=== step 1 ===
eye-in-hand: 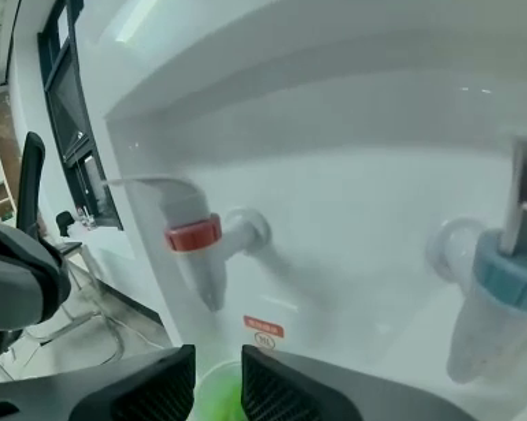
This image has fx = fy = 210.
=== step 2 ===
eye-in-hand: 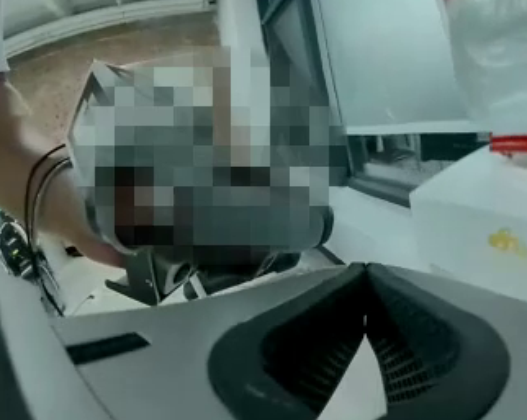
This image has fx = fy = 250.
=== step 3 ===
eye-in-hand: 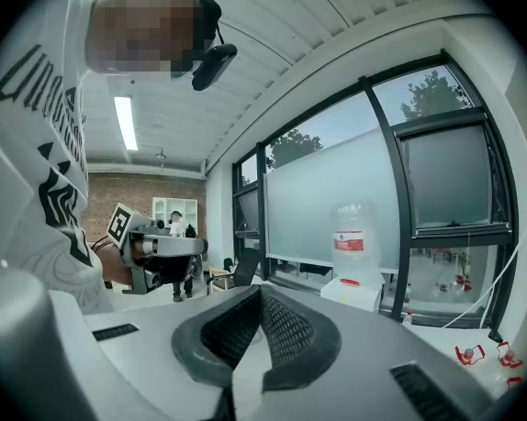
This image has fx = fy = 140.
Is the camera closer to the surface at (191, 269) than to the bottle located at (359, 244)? Yep.
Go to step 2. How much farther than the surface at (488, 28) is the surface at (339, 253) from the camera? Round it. 1.4 m.
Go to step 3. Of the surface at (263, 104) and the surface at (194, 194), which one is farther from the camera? The surface at (194, 194).
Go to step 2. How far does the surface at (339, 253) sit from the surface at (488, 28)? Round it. 1.5 m.
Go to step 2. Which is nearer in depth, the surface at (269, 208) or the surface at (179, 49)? The surface at (269, 208).
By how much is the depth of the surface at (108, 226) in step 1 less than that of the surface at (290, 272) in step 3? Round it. 0.4 m.
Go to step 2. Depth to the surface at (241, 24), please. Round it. 2.0 m.
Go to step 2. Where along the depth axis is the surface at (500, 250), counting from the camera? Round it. 0.2 m.
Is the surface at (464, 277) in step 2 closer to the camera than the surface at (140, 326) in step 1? Yep.
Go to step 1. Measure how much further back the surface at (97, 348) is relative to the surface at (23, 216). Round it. 0.3 m.
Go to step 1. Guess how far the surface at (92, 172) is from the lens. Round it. 1.5 m.
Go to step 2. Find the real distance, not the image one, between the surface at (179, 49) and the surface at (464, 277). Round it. 3.6 m.
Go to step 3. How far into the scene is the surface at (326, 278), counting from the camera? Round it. 1.5 m.
